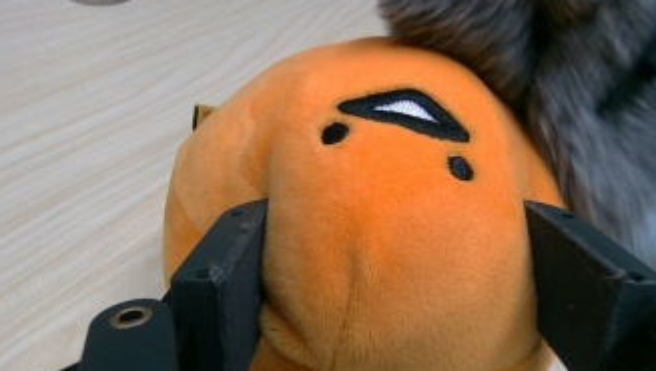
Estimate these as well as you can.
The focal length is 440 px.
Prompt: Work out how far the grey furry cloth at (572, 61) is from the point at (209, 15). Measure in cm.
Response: about 32.8 cm

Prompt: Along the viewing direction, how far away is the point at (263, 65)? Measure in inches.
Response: about 12.7 in

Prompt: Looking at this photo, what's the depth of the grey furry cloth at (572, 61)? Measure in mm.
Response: about 126 mm

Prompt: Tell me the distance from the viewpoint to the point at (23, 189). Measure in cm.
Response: about 21.1 cm

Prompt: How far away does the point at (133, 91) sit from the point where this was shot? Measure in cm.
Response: about 28.3 cm

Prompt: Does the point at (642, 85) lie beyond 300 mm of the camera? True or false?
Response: false

